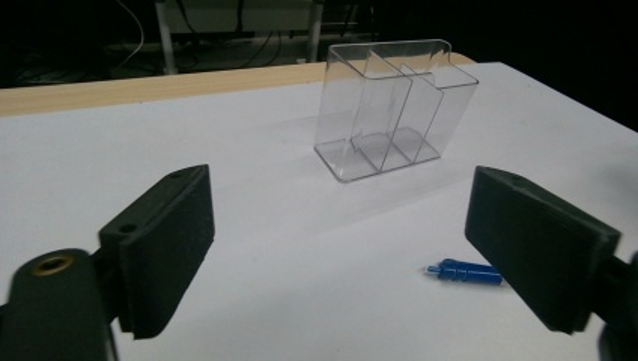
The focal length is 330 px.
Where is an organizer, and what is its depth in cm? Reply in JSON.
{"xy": [397, 94], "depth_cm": 24.9}
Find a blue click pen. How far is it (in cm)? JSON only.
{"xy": [453, 269], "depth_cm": 23.1}
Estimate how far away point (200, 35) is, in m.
1.843
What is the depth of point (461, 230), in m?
0.272
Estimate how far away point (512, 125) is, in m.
0.419
